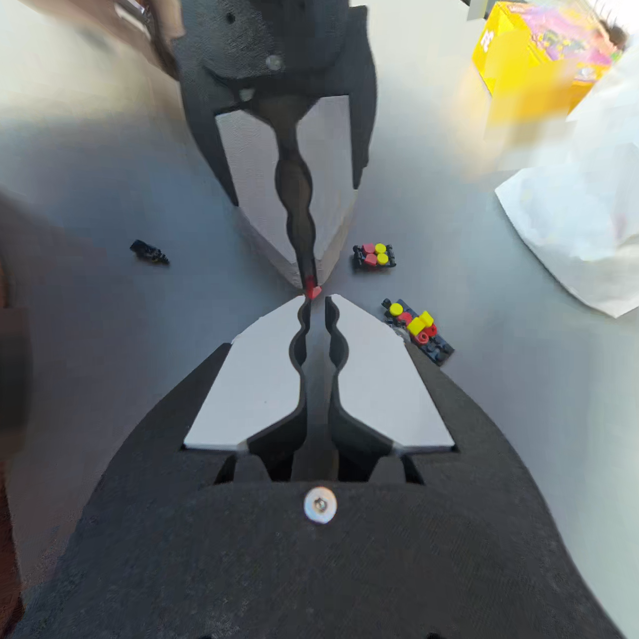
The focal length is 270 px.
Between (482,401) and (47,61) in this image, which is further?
(47,61)

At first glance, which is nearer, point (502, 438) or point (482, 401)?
point (502, 438)

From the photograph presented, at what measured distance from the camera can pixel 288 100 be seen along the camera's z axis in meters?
0.138

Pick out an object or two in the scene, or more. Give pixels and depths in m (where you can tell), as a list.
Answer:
- yellow box [532, 52]
- white bag [580, 224]: 0.181 m

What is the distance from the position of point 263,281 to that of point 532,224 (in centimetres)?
21.0

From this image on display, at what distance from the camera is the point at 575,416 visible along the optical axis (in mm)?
169

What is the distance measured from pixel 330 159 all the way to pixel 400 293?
97 millimetres

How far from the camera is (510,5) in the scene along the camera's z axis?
27.6 centimetres

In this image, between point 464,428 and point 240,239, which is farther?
point 240,239

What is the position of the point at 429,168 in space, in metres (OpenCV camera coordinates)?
(0.098, -0.135, 0.239)

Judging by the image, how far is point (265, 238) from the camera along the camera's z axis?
0.144m

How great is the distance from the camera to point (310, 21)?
0.115 m

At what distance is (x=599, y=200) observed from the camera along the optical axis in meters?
0.172

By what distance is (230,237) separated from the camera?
0.189 m

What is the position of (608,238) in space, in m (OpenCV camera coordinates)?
(0.182, -0.051, 0.169)

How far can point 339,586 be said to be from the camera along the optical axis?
0.040 metres

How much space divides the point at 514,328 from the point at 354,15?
7.76 inches

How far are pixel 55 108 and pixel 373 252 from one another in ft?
0.914
